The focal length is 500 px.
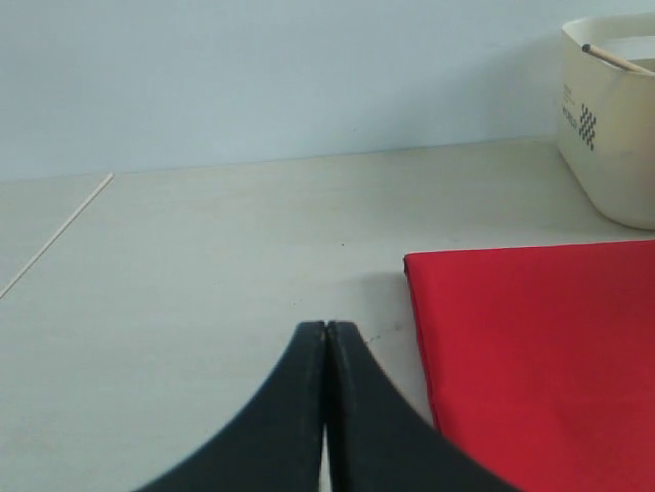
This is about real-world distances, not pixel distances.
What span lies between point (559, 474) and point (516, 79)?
0.48 m

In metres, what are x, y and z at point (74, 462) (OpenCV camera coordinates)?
(-0.161, 0.153, 0.326)

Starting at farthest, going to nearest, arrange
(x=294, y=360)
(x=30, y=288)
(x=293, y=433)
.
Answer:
(x=30, y=288) → (x=294, y=360) → (x=293, y=433)

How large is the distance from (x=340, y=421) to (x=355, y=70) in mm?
584

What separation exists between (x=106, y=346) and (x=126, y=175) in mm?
360

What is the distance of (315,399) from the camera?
0.09 meters

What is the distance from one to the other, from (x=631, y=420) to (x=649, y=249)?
17.6 cm

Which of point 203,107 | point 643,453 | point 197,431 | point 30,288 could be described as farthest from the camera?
point 203,107

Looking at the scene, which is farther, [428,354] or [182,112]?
[182,112]

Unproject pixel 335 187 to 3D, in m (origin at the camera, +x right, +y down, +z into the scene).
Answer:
(0.012, -0.044, 0.611)

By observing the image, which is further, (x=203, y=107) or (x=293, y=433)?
(x=203, y=107)

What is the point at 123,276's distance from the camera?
1.643 ft

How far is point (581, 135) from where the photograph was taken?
1.659ft

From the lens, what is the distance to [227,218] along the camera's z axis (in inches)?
22.61

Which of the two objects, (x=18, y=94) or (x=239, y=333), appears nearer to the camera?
(x=239, y=333)

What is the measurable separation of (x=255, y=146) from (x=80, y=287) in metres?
0.29

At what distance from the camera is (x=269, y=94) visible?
64.6 centimetres

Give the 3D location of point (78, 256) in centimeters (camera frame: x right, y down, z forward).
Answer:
(-26.5, 3.6, 54.3)

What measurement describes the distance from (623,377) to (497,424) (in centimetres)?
8.7

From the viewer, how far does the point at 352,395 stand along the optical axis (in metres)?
0.08

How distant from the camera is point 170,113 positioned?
669mm

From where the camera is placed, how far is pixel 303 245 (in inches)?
20.03

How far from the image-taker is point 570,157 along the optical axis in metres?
0.56
